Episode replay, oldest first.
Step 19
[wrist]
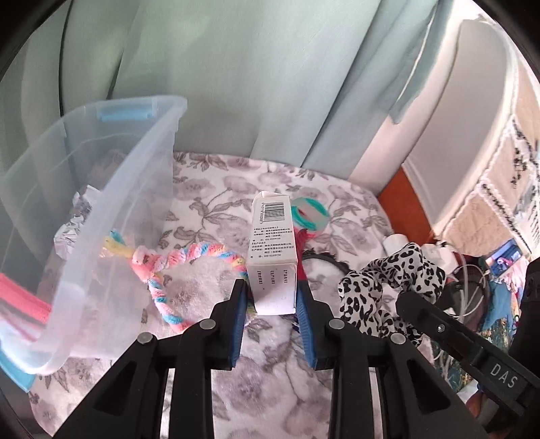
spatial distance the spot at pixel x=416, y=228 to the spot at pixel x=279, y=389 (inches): 14.1
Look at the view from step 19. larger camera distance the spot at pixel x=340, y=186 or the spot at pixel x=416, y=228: spot at pixel x=340, y=186
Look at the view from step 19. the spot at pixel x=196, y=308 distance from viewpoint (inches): 8.5
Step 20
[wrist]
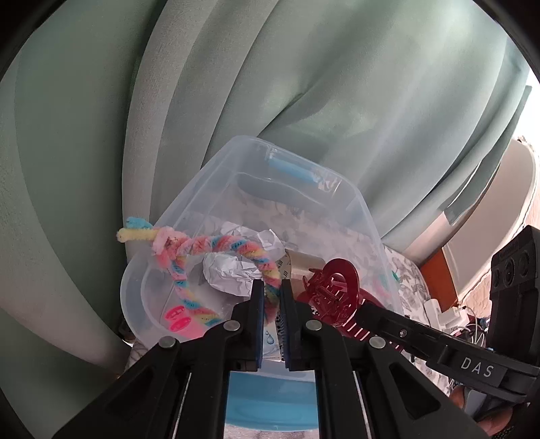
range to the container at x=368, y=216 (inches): 9.8
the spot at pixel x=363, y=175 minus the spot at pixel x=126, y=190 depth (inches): 7.9
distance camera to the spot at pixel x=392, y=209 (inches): 16.5
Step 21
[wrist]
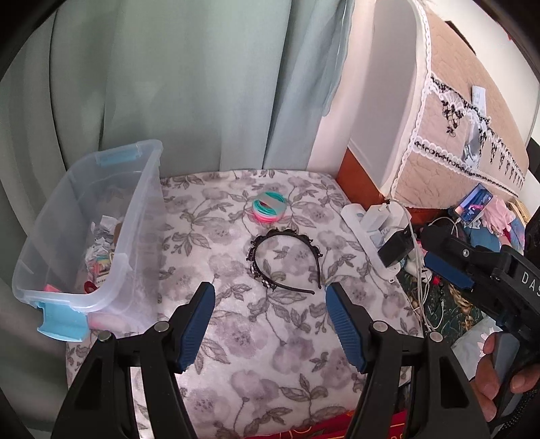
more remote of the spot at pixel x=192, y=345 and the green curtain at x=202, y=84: green curtain at x=202, y=84
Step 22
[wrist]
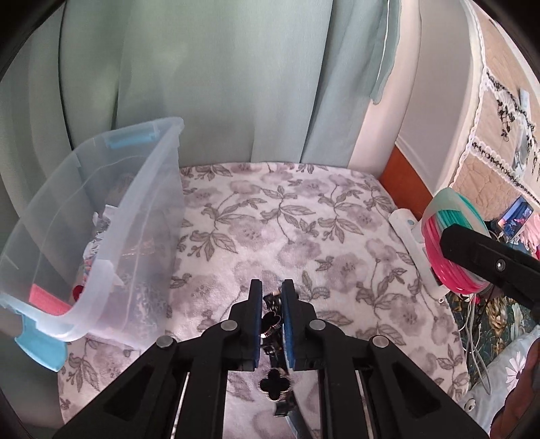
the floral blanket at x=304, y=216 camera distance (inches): 13.8
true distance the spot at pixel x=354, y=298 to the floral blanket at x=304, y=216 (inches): 6.4
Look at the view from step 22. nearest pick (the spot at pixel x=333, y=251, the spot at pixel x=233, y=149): spot at pixel x=333, y=251
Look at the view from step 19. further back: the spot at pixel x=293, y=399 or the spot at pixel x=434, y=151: spot at pixel x=434, y=151
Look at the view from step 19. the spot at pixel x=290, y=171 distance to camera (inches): 16.1
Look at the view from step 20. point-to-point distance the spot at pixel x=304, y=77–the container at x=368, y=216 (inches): 9.3
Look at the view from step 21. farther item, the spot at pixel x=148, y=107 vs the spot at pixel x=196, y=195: spot at pixel x=196, y=195
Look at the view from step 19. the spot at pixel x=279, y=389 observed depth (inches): 7.0
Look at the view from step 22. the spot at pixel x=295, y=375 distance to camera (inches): 7.4
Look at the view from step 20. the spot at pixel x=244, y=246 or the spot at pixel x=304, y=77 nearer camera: spot at pixel x=244, y=246
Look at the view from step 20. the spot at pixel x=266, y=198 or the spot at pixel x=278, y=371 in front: spot at pixel x=278, y=371
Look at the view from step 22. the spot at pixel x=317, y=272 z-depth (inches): 11.0
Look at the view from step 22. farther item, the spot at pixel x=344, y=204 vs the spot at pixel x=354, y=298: spot at pixel x=344, y=204
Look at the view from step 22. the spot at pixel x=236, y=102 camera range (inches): 12.2
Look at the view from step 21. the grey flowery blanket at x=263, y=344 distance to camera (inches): 10.3
